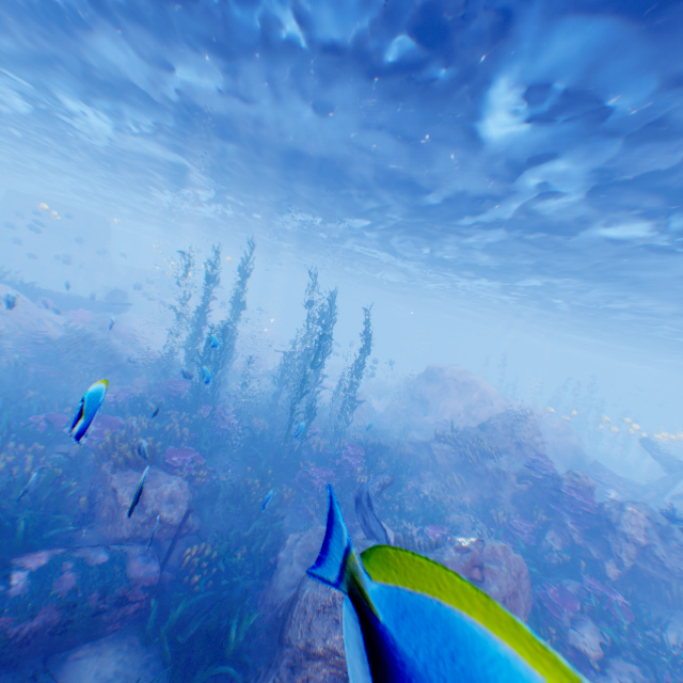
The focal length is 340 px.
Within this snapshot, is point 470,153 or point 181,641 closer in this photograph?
point 181,641

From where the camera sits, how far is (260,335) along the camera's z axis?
37188mm

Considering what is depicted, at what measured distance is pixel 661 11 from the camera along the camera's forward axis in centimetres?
579

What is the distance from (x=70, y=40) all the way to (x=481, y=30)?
41.7 feet

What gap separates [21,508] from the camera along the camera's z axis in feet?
25.0

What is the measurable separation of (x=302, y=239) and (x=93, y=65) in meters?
19.2

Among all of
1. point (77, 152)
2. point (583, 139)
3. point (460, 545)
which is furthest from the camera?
point (77, 152)

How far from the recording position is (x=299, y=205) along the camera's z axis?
2127 cm

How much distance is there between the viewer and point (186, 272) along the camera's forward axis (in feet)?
51.4

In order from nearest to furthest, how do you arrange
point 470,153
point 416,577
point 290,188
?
point 416,577 < point 470,153 < point 290,188

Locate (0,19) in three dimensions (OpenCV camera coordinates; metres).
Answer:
(-10.94, -10.33, 10.96)

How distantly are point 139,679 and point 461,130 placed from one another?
45.8 feet

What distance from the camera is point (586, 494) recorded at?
11117 mm

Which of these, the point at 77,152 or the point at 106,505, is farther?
the point at 77,152

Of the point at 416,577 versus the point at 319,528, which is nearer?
the point at 416,577

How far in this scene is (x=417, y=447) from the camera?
57.9 feet

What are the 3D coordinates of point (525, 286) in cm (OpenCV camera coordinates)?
(1384, -413, 2567)

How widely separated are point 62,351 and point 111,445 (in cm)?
1139

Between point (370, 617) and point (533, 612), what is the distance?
11.6 meters

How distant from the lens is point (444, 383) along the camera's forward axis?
25.1 meters

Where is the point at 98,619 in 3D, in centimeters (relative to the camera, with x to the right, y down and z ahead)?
(-405, 463, 569)

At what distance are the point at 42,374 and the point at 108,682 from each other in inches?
551

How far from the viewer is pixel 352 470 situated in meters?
13.6
